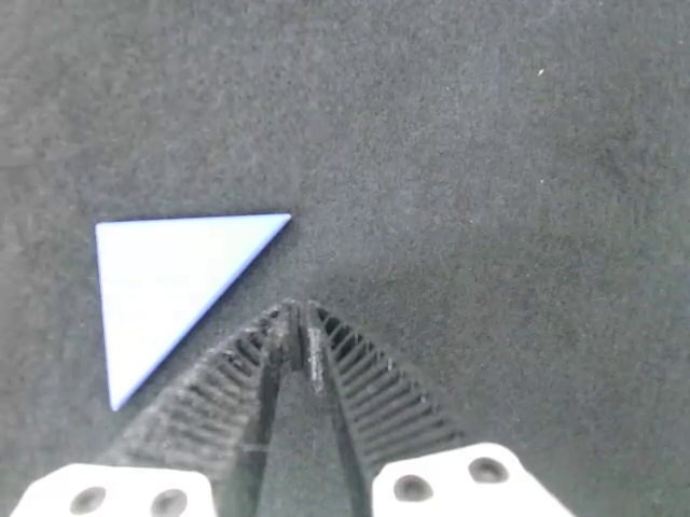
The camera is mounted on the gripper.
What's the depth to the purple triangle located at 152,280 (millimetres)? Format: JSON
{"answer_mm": 127}

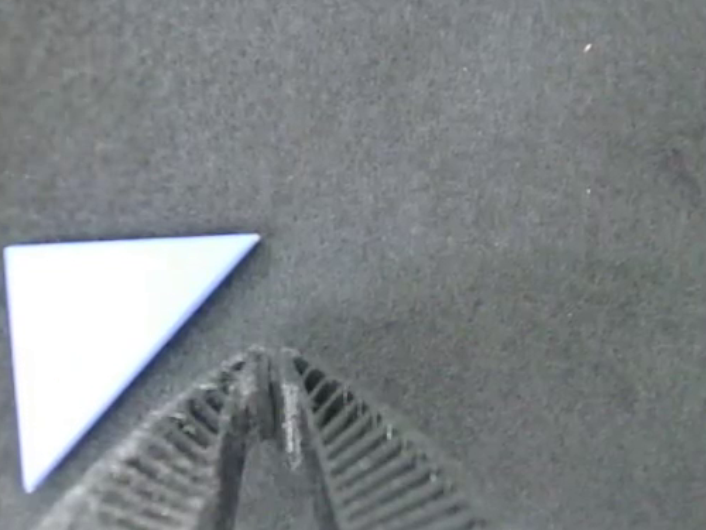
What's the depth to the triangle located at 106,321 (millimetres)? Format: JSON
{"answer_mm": 127}

